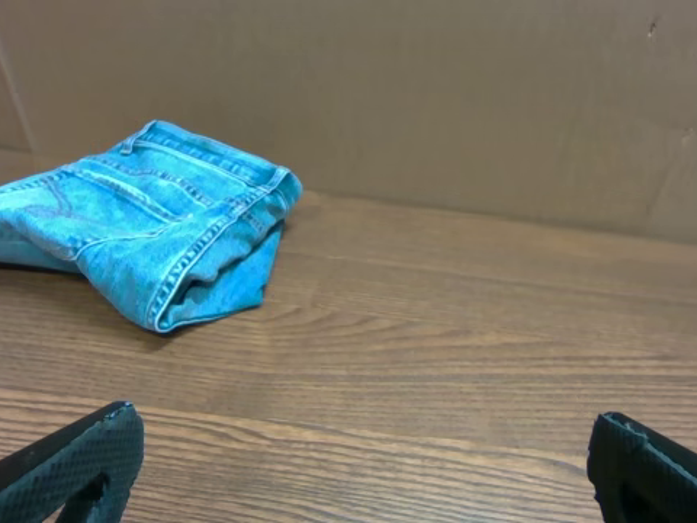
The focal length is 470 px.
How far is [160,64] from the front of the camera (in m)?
0.54

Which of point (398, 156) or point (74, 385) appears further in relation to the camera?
point (398, 156)

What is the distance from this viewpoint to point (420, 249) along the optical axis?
1.697ft

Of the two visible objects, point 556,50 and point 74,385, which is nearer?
point 74,385

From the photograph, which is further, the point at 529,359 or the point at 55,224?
the point at 529,359

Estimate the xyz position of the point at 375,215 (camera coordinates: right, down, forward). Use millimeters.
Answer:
(33, -55, 574)

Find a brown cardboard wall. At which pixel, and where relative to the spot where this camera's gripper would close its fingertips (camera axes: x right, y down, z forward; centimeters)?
(484, 87), offset (15.3, -23.3, 43.7)

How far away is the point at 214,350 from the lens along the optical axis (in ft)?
1.13

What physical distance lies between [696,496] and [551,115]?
55.8cm

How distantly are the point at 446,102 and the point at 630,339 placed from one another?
0.32m

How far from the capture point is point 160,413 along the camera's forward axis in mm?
294

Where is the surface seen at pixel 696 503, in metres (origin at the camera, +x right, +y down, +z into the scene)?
(0.049, 0.034, 0.064)

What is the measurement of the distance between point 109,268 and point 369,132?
0.35 m

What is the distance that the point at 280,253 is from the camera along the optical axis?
0.47 m

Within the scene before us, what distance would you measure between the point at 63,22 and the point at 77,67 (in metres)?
0.05

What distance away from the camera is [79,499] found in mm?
83

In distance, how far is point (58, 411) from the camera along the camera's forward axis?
0.941 ft

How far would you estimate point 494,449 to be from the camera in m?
0.30
